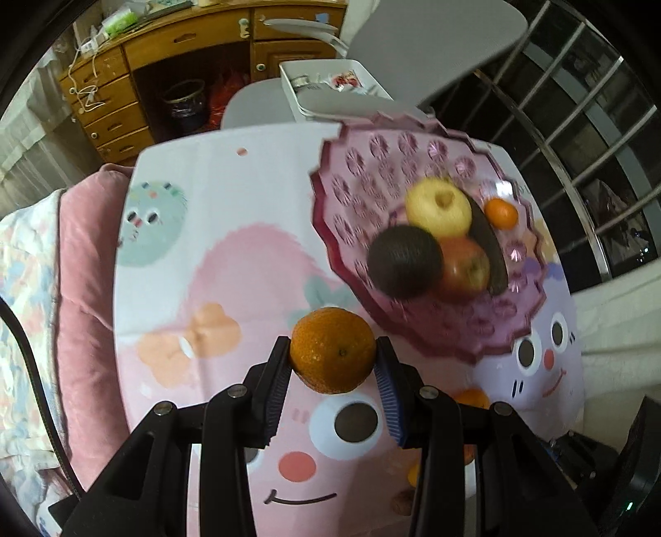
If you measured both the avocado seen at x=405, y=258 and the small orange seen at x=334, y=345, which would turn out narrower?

small orange

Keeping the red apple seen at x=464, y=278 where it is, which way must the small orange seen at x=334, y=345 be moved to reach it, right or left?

right

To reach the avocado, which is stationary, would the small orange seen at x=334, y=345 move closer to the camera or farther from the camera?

farther

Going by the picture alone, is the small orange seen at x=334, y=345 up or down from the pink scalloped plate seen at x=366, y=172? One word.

down

